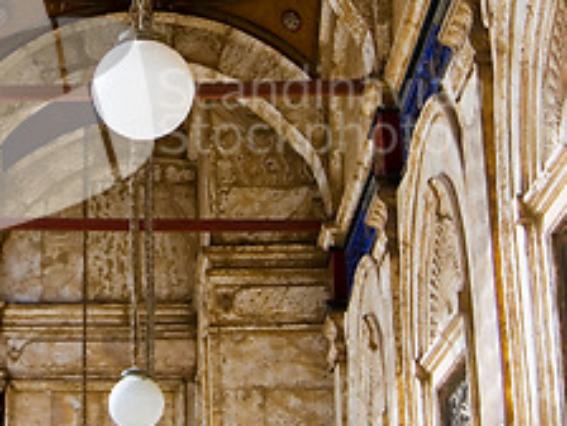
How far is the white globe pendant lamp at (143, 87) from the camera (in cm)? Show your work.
Edge pixels: (133, 32), (133, 142)
Real size ≈ 26.0 cm
Size in pixels = 142 - 32 = 110 px
Focal length ≈ 1720 px
Distance = focal length * real size / size in pixels = 1720 * 26.0 / 110 = 406.5 cm
